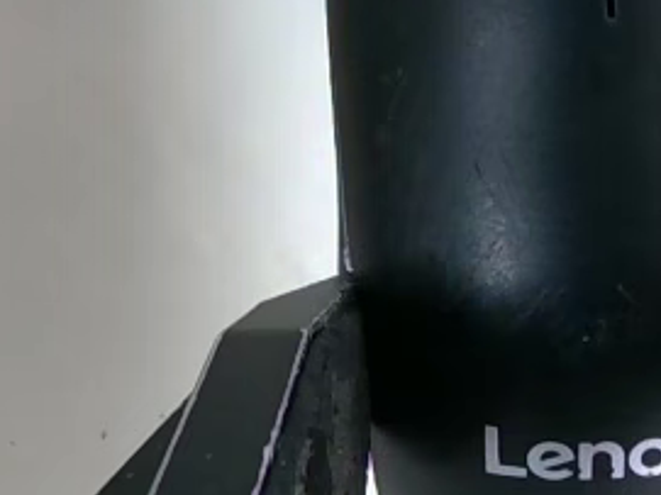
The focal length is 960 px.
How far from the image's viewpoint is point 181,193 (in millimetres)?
123

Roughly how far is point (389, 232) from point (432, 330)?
0.010m

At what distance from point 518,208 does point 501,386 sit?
0.016 m

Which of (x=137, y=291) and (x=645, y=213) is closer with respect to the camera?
(x=645, y=213)

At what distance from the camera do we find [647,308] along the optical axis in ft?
0.264

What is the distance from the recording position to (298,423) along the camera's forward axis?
71 mm

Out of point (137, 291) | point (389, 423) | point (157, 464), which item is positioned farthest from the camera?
point (137, 291)

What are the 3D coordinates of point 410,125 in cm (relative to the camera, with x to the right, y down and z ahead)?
(0.8, -1.1, 8.9)

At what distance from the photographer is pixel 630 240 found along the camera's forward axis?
0.081 metres

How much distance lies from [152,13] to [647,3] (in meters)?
0.066

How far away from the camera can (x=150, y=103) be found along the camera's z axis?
12.4 cm

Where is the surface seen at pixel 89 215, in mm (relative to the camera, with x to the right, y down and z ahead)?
(-30, -4, 125)

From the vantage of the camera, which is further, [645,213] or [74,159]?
[74,159]

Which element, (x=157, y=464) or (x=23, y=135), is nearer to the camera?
(x=157, y=464)

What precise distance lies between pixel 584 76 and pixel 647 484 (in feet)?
0.121

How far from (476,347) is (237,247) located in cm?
4.6

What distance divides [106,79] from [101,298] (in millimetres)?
27

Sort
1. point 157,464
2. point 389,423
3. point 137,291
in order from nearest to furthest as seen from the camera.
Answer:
1. point 157,464
2. point 389,423
3. point 137,291

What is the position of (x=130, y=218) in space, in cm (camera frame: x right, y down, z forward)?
(-2.5, -0.4, 12.4)

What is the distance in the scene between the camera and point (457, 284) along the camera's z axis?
8.6 centimetres

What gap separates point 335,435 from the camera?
8.2 centimetres

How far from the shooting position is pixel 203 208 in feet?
0.403

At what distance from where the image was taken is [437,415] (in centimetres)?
8.8
